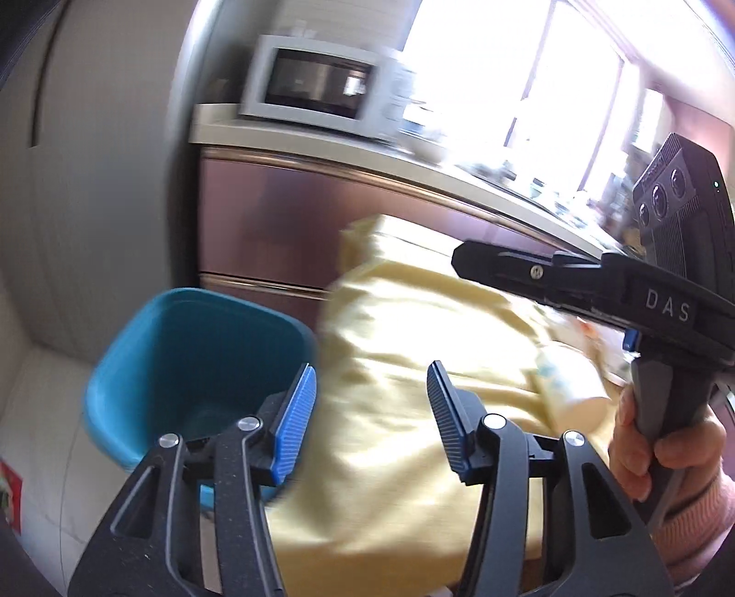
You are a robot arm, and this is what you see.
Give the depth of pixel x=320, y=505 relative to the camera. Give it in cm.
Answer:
around 12cm
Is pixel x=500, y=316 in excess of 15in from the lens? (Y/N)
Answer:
N
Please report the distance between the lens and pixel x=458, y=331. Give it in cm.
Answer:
around 26cm
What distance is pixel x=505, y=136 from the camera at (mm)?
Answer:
around 1159mm
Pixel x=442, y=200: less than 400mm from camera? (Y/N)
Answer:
N
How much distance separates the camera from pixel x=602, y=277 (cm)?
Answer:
around 7cm
